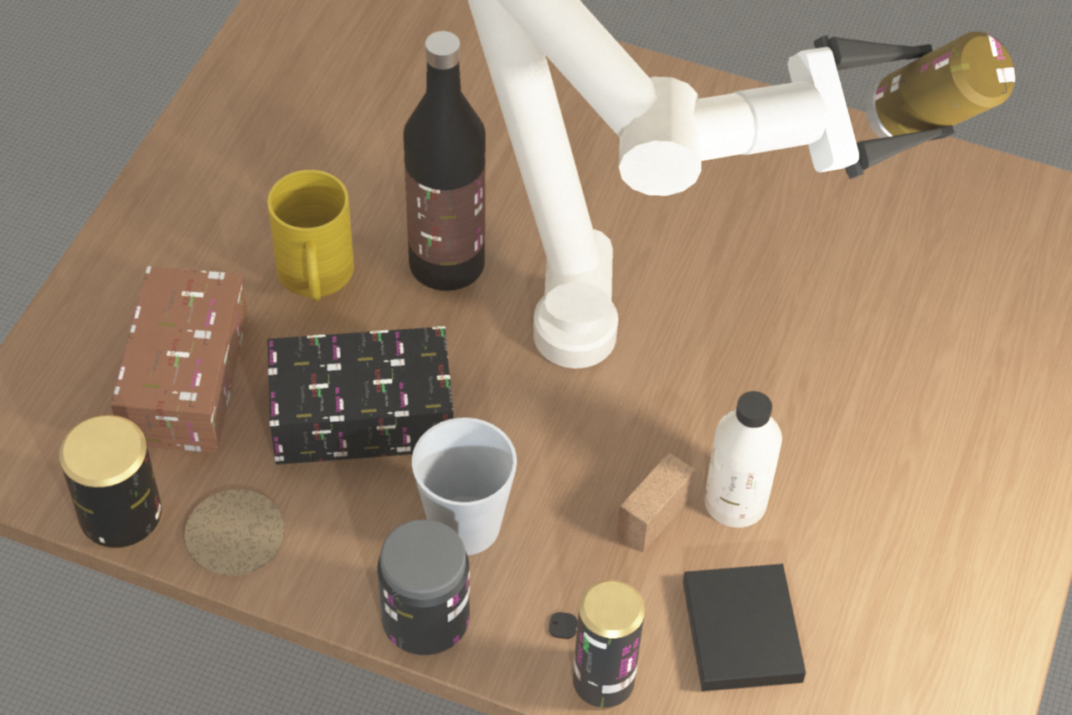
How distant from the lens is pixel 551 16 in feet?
4.775

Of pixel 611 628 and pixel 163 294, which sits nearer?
pixel 611 628

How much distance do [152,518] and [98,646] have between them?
843 millimetres

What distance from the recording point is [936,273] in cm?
194.1

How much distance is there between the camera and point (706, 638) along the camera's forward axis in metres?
1.667

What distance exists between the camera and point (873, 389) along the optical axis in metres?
1.854

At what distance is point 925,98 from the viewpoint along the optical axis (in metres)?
1.562

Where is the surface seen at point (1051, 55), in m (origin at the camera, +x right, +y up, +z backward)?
(0.849, 0.497, -3.188)

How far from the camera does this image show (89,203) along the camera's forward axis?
294.8 centimetres

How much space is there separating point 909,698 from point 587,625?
311 mm

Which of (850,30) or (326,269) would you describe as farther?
(850,30)

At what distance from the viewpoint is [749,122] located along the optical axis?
58.51 inches

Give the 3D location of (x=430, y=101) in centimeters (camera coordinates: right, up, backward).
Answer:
(-9.4, 22.9, -173.5)

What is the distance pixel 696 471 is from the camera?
1.793 m

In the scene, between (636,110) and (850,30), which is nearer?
(636,110)

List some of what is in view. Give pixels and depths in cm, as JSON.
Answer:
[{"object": "mug", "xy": [311, 249], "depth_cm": 182.4}, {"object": "box", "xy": [743, 627], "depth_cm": 167.5}]

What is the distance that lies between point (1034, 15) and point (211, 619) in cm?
171.3

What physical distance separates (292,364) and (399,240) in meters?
0.231
